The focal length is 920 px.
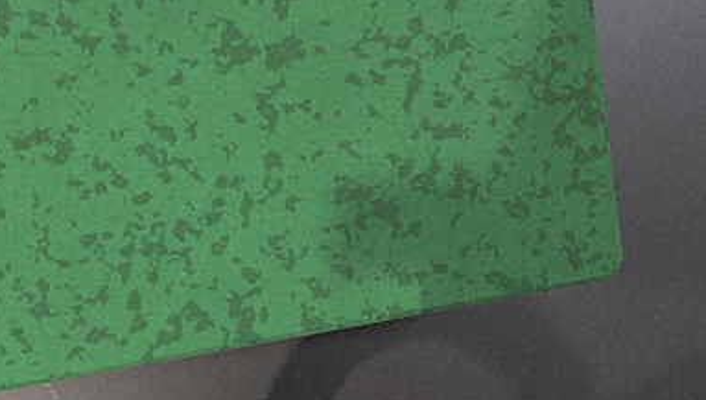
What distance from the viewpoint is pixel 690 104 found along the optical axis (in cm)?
16.3

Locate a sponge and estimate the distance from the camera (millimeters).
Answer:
(188, 85), 109 millimeters

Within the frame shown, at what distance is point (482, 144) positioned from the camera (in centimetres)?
11.6

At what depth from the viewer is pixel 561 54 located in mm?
116

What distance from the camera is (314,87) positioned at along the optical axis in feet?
0.365

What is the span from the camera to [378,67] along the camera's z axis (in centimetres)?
11.2

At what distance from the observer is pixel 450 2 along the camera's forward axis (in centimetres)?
11.3

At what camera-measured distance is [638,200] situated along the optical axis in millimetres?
164
